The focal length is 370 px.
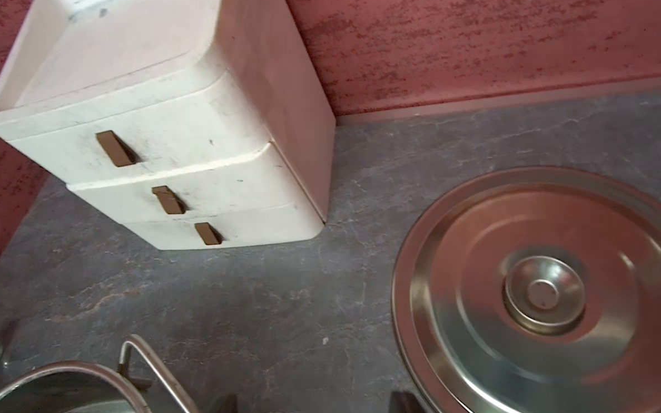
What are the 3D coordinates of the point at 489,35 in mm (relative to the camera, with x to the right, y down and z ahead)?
(176, -179, 430)

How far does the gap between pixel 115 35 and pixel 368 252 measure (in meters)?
0.335

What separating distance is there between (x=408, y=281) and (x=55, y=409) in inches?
13.45

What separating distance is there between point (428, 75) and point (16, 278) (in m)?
0.724

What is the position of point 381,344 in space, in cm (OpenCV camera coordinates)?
(4.8, 12.6, 37.2)

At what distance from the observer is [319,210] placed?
1.465 ft

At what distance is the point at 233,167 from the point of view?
348mm

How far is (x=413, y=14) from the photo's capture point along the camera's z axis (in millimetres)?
421

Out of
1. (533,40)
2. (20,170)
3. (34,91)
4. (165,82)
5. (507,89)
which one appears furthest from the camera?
(20,170)

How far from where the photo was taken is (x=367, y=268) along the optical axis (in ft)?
1.369

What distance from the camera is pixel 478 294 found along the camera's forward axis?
0.355m

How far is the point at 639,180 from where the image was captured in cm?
37.5

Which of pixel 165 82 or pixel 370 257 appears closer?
pixel 165 82

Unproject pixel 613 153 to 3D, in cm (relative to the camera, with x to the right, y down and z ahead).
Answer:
(28.4, -5.0, 39.6)

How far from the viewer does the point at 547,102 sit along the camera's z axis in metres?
0.450

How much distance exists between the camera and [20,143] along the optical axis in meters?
0.351

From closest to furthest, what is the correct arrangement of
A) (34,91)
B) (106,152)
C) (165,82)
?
(165,82) → (106,152) → (34,91)

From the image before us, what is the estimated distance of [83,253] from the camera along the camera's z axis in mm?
583

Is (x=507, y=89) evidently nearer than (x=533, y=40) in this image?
No

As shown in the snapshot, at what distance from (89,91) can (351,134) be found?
322mm

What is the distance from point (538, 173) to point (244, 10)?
32.7cm

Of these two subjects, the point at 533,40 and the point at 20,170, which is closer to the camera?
the point at 533,40

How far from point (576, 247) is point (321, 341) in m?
0.251
